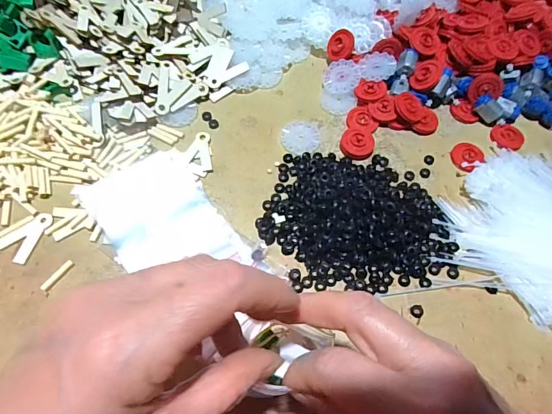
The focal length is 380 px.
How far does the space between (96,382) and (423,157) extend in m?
0.35

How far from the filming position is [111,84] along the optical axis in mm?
384

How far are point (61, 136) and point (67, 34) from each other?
115 mm

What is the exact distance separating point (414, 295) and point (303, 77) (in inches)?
10.02

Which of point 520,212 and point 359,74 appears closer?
point 520,212

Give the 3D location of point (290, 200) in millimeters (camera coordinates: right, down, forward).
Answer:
(13, -6, 344)

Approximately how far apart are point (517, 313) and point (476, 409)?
0.20 meters

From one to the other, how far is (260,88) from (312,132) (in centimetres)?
7.9

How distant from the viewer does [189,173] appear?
35.7cm

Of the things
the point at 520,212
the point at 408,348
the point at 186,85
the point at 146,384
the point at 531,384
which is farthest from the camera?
the point at 186,85

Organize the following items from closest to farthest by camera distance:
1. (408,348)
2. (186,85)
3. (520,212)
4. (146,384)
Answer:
(146,384) → (408,348) → (520,212) → (186,85)

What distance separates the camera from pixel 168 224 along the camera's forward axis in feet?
1.09

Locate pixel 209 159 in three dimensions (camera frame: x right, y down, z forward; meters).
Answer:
(-0.063, -0.046, 0.368)

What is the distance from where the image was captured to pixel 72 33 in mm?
391

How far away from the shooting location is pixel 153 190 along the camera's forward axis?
0.35 meters

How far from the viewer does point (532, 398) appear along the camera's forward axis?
0.28 metres

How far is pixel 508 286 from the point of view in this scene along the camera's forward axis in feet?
1.05

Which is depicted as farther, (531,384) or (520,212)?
(520,212)

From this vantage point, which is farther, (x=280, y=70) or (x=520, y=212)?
(x=280, y=70)

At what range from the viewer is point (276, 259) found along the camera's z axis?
328 mm

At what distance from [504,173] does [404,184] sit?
3.55 inches

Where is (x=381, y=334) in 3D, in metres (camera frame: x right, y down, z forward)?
(0.045, 0.055, 0.165)

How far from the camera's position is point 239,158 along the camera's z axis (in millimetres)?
372
